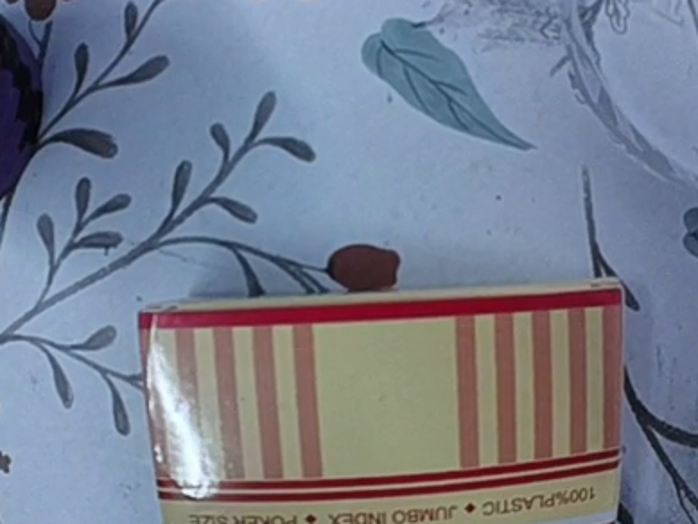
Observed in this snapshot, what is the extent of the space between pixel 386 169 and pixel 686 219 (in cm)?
5.3

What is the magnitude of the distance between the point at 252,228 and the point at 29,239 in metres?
0.041

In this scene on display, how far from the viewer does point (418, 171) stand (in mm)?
97

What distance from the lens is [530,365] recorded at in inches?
3.05

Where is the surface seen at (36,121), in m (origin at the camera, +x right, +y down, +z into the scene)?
(-0.054, -0.024, 0.095)

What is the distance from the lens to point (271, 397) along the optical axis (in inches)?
3.02

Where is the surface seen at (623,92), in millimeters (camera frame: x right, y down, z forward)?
(47, -30, 96)

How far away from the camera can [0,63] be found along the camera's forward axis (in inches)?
3.08

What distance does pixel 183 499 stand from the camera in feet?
0.252

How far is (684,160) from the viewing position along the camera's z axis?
0.095 metres

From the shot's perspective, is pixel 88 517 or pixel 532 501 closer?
pixel 532 501

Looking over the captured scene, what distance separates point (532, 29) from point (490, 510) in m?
0.077

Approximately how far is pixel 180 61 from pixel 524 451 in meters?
0.081

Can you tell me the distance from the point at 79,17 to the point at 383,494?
0.308 feet

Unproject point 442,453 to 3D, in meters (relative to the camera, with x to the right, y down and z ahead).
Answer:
(0.012, 0.025, 0.077)

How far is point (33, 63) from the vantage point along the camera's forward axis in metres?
0.095

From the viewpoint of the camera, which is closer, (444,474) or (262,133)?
(444,474)

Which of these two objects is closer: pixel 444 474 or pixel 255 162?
pixel 444 474

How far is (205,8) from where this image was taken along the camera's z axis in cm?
9.7

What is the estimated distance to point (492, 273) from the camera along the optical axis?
96 mm

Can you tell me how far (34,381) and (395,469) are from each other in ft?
0.214
